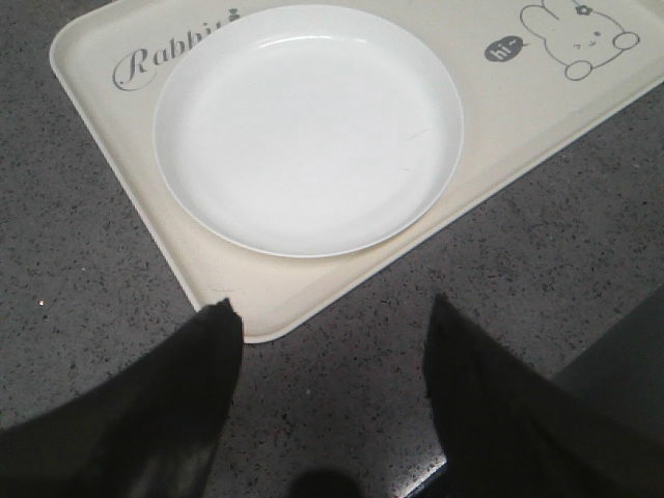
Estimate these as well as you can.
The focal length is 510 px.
Input: Length of the straight line joining the spot at 612,198 and the spot at 254,375? Report lengths in metres. Leave out the unit.
Output: 0.225
Input: Length of the straight line joining the spot at 527,243 and the spot at 589,151? Report lengths in metres. Leave out the unit.
Output: 0.077
Input: Length of the straight line joining the spot at 328,267 and the spot at 479,391? Report lengths in metres. Leave out the unit.
Output: 0.195
Input: What distance is the spot at 328,267 from the camera at? Report lengths in metres. Leave out the unit.
Output: 0.282
Input: For this photo, is the spot at 527,243 or the spot at 254,23 closer to the camera?
Output: spot at 527,243
Input: From where this photo was taken, how far away is the spot at 479,391? Report lengths in metres. Leave out the unit.
Output: 0.088
Input: Estimate how far from the lens the spot at 612,198 is. Report lengths in metres. Leave out the unit.
Output: 0.298
